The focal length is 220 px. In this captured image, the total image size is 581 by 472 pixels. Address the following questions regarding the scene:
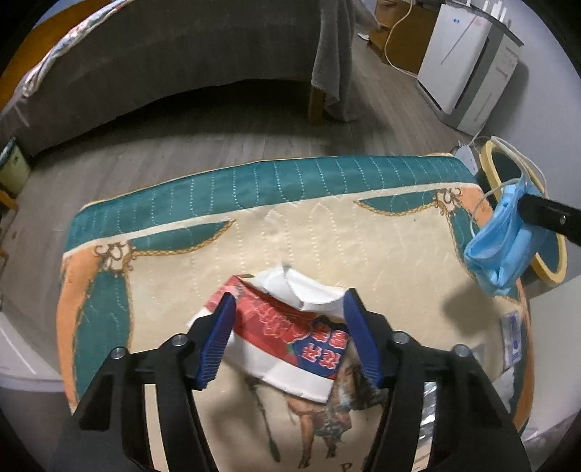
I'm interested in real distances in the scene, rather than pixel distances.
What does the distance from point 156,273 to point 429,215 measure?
0.797 feet

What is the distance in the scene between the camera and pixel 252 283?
0.136 meters

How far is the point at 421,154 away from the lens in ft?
1.874

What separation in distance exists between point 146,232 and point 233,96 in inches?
27.66

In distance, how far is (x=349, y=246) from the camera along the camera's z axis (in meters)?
0.169

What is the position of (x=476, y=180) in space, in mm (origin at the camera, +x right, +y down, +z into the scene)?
(246, -78, 212)

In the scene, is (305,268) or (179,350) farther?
(305,268)

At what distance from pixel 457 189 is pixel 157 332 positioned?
1.040ft

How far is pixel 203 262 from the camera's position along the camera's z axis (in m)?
0.158

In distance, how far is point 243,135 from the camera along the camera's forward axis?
21.71 inches

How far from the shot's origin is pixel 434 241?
173 mm

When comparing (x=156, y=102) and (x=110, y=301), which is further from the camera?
(x=156, y=102)

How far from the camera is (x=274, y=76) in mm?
442

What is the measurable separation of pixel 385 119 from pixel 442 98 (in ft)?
1.233

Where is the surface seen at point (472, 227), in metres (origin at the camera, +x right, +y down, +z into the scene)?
(0.192, -0.014, 0.179)

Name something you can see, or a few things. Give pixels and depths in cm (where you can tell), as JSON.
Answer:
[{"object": "squashed red-and-white paper cup", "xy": [286, 326], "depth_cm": 12.9}, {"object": "patterned mat", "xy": [290, 239], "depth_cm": 16.9}, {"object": "mask", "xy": [500, 247]}, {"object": "small wrapper", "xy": [512, 337]}]

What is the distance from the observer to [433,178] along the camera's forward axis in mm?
194

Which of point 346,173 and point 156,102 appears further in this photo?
point 156,102
